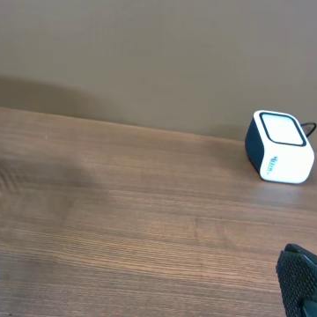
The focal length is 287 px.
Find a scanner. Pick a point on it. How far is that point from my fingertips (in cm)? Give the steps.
Where the fingertips would meet: pixel (135, 260), depth ≈ 9.5 cm
Scanner: pixel (280, 146), depth ≈ 47.7 cm
Forward = object depth − fingertip depth = 47.7 − 9.5 = 38.2 cm
Right of the fingertips ≈ 23.9 cm
Down from the fingertips ≈ -5.5 cm
Straight-line distance = √(forward² + right² + down²) = √(38.2² + 23.9² + (-5.5)²) = 45.4 cm
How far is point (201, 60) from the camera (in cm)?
55.9
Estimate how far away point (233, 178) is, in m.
0.489
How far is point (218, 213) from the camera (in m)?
0.400
